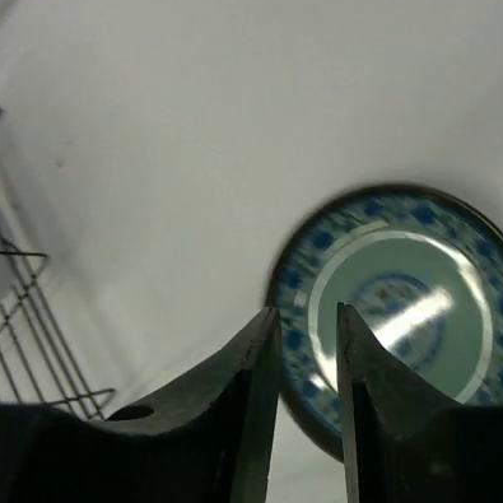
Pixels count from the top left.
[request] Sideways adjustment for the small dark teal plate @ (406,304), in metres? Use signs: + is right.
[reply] +0.049
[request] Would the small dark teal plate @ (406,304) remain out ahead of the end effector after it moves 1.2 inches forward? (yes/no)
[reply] yes
